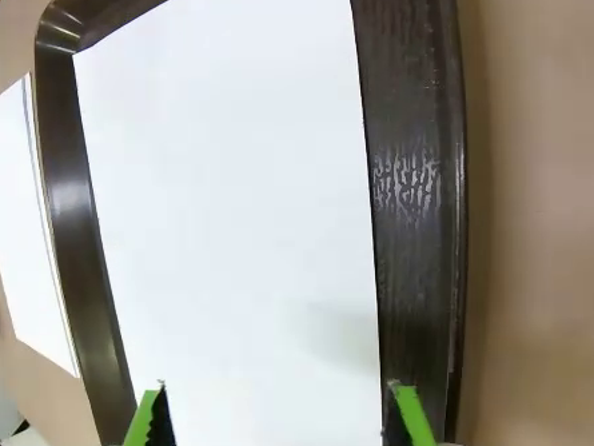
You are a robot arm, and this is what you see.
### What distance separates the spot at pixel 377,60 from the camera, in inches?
6.0 inches

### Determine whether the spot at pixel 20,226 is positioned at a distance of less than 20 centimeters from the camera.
No

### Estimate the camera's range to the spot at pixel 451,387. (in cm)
14.5 centimeters

